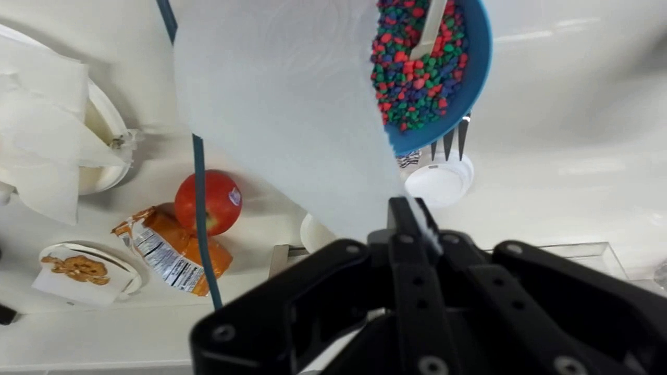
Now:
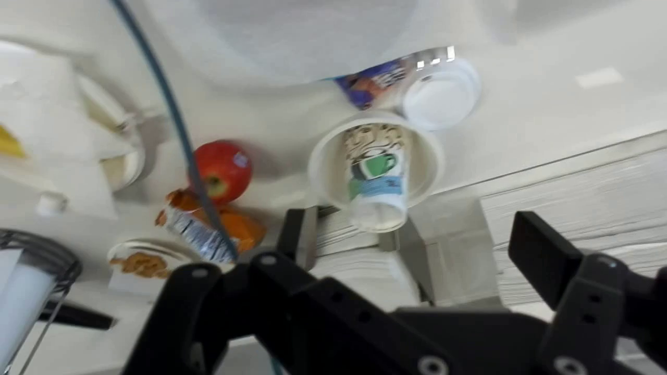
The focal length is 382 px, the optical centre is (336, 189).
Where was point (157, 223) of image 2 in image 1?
[113, 231]
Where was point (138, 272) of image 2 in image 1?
[71, 275]
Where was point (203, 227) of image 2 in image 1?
[170, 250]
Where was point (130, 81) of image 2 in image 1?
[142, 98]
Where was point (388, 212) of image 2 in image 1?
hidden
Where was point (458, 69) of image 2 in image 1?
[460, 165]
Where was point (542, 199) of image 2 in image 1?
hidden
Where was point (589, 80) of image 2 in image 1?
[556, 197]
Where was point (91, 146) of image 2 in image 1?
[77, 153]
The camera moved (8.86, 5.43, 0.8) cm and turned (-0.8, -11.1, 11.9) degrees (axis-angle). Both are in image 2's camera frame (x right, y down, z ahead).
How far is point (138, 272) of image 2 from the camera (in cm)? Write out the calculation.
Match in image 1: (71, 275)
Lens distortion: small
Corrected for the turn = (71, 275) rotated by (0.8, 11.1, -11.9) degrees = (189, 301)
Disparity in x = 189 − 138 = 51 px
Pixels from centre = 189 − 336 = -147 px
Depth = (focal length × move right − pixels from centre × move ahead) ÷ disparity = (382 × 8.86 − (-147) × 0.8) ÷ 51 = (3384.52 − (-117.6)) ÷ 51 = 3502.12 ÷ 51 = 68.7 cm
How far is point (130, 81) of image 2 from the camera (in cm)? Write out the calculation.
Match in image 1: (142, 98)
Lens distortion: small
Corrected for the turn = (142, 98) rotated by (0.8, 11.1, -11.9) degrees = (213, 131)
Disparity in x = 213 − 130 = 83 px
Pixels from centre = 213 − 336 = -123 px
Depth = (focal length × move right − pixels from centre × move ahead) ÷ disparity = (382 × 8.86 − (-123) × 0.8) ÷ 83 = (3384.52 − (-98.4)) ÷ 83 = 3482.92 ÷ 83 = 42.0 cm
